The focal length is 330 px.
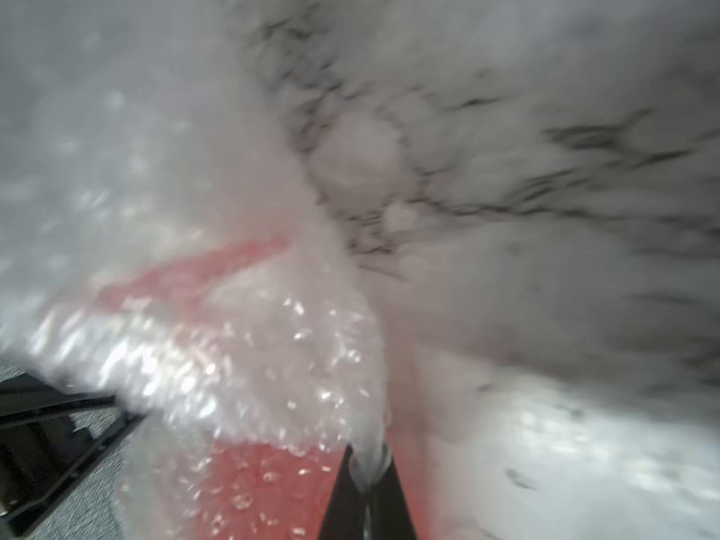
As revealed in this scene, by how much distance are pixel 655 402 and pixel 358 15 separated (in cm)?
12.2

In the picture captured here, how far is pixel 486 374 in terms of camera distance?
10.1 centimetres

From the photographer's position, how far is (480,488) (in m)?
0.114

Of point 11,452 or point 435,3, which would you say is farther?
point 11,452

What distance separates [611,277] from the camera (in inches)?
2.83

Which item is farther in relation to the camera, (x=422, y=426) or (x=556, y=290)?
(x=422, y=426)

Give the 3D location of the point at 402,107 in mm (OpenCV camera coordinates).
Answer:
(13, -44, 97)

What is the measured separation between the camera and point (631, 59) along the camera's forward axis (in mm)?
61

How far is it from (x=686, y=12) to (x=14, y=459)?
26.4 centimetres

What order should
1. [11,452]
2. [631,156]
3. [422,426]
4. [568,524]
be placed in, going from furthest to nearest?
[11,452] → [422,426] → [568,524] → [631,156]

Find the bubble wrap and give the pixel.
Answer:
(265,355)

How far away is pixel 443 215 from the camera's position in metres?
0.097

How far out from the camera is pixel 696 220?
60 millimetres

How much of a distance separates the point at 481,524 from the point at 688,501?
66mm

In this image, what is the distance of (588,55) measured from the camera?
0.065 metres

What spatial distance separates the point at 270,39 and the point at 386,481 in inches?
5.62

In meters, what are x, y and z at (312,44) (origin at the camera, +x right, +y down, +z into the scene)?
(-0.016, -0.072, 0.115)

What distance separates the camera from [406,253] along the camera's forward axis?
0.361 ft
